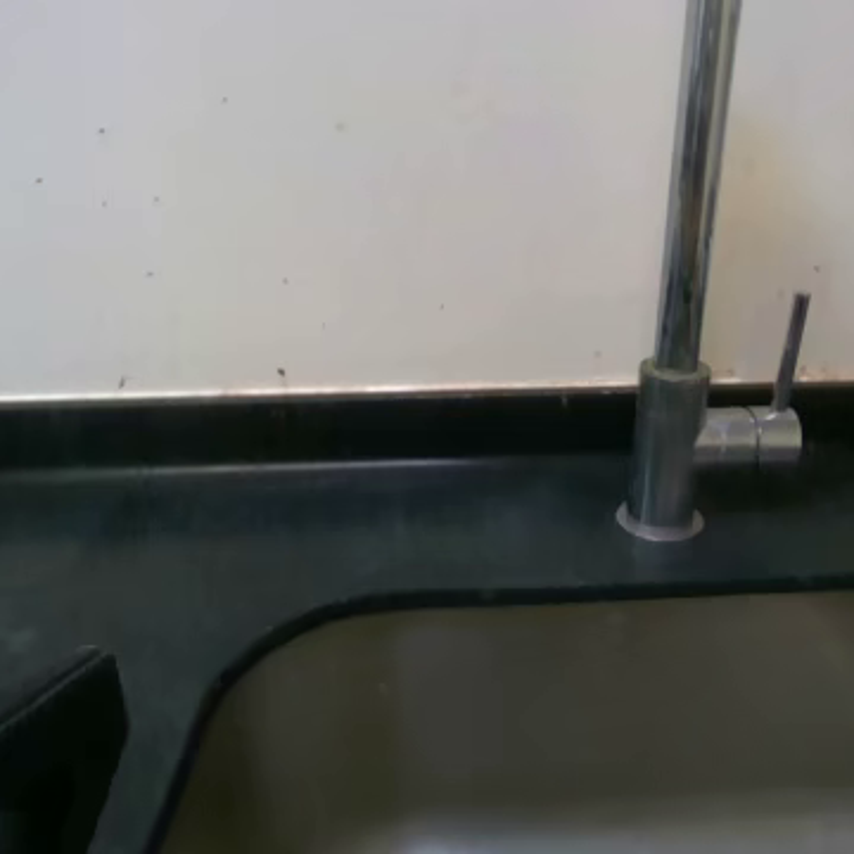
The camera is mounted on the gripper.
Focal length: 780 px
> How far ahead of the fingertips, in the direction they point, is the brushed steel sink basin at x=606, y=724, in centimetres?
The brushed steel sink basin at x=606, y=724 is 22.0 centimetres ahead.
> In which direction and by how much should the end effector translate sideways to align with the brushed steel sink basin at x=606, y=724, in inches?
Just about 2.0 inches right.
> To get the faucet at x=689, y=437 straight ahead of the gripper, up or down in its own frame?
To aim directly at the faucet at x=689, y=437, the end effector must shift, in its own frame, down.
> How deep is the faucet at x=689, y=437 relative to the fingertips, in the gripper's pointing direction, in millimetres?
That'd be 289 millimetres.
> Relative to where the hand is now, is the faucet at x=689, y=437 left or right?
For the faucet at x=689, y=437, it's right.
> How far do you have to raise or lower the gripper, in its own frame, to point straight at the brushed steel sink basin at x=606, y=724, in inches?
The gripper's vertical error to the brushed steel sink basin at x=606, y=724, expressed in its own frame, is 10.0 inches down.
